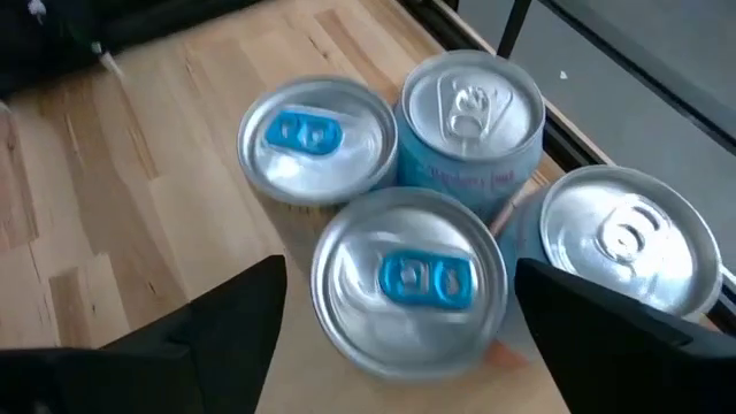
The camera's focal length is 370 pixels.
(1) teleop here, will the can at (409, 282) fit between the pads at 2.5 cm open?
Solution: No
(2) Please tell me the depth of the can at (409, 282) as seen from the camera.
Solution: 0.099 m from the camera.
